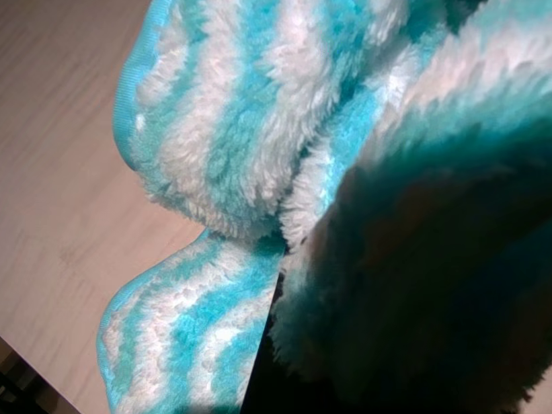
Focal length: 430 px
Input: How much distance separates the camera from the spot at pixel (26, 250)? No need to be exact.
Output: approx. 14 in
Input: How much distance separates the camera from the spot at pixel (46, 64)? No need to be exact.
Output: approx. 16 in
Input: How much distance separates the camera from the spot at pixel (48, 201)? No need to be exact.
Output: approx. 14 in
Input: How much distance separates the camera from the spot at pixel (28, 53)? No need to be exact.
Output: approx. 16 in
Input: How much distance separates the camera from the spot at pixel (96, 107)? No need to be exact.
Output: approx. 15 in
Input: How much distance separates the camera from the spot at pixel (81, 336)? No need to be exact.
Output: approx. 12 in
